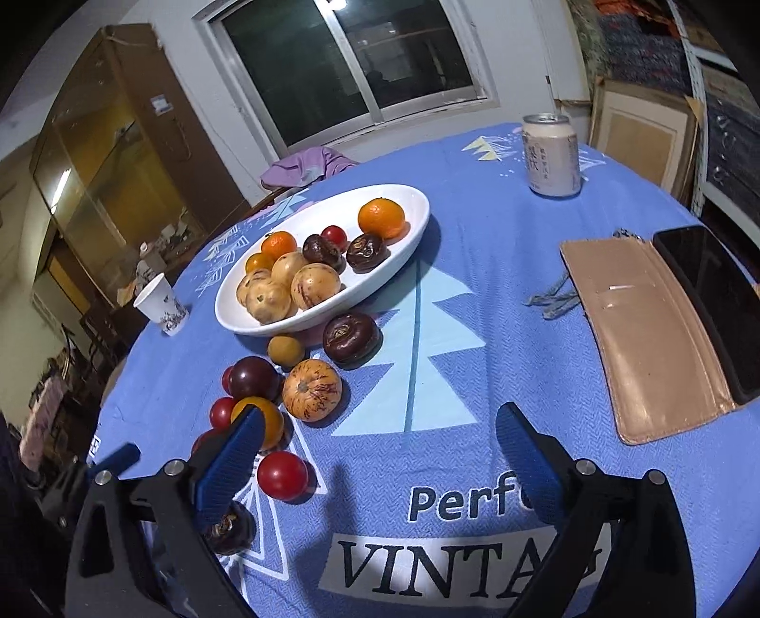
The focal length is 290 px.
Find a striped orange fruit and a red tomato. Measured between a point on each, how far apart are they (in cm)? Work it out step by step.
Striped orange fruit: at (312, 390), depth ≈ 17.2 cm
Red tomato: at (281, 474), depth ≈ 14.0 cm
Difference across the image ≈ 4.5 cm
Depth difference = 17.2 − 14.0 = 3.2 cm
Straight-line distance = √(difference across the image² + depth difference²) = √(4.5² + 3.2²) = 5.5 cm
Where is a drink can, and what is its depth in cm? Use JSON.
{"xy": [551, 155], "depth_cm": 22.5}
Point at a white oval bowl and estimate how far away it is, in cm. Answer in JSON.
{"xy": [418, 228], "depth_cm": 23.1}
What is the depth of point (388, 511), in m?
0.130
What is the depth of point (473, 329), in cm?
19.1
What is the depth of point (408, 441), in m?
0.155
